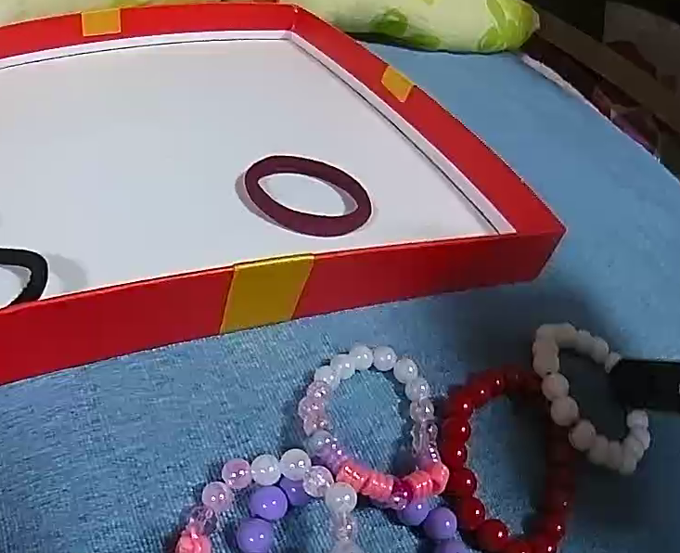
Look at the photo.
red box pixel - (34, 342)
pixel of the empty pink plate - Can't see any empty pink plate.
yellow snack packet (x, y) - Yellow snack packet not found.
